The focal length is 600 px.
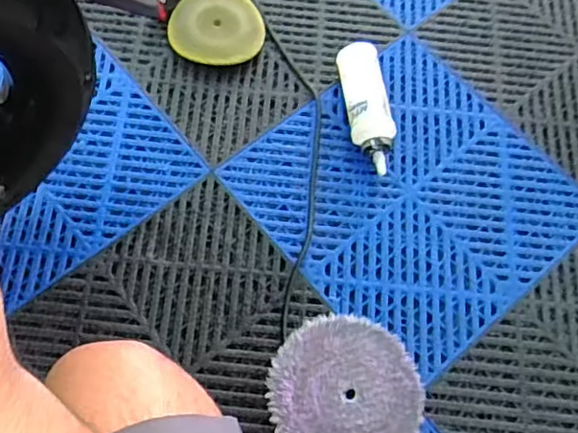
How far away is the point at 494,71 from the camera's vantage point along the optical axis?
903mm

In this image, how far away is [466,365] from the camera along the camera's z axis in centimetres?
77.8

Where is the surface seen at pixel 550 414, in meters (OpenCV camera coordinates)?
(0.316, 0.240, 0.767)

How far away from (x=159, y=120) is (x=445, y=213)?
0.42 m

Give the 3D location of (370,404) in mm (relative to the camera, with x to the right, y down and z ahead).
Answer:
(79, 185, 608)

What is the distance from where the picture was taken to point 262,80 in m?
0.88

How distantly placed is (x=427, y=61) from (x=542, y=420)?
0.51 m

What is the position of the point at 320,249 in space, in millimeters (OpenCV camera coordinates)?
(41, 43, 809)

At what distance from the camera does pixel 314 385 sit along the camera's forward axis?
0.61 metres

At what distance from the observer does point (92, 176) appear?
0.81 meters

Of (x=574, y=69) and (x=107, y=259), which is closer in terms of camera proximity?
(x=107, y=259)

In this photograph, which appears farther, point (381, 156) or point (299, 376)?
point (381, 156)

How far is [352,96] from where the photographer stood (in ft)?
2.75

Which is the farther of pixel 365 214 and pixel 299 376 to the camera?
pixel 365 214

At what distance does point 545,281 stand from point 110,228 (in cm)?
57.5

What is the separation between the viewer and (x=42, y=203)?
0.79 metres

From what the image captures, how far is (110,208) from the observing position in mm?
802

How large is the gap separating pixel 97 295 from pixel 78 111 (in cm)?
25.4

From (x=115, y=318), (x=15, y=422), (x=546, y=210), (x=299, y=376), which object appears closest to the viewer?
(x=15, y=422)

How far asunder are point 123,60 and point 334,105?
0.32 meters

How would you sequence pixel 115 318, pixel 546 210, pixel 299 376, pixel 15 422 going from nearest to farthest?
pixel 15 422
pixel 299 376
pixel 115 318
pixel 546 210

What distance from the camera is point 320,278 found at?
2.612ft

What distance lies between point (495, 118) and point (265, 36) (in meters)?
0.35
